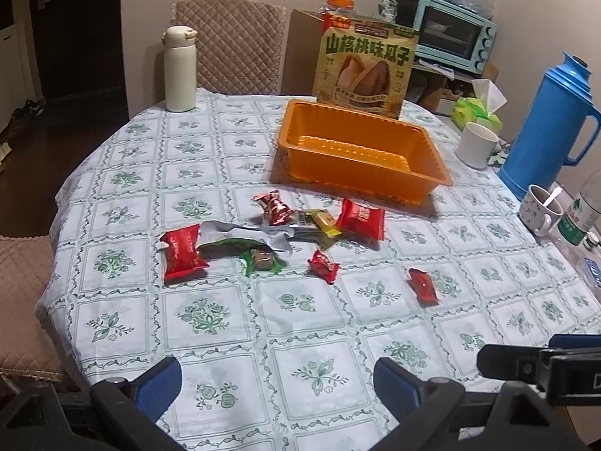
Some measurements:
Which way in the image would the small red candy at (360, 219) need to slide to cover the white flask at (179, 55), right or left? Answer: left
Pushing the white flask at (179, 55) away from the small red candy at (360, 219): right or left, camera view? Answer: left
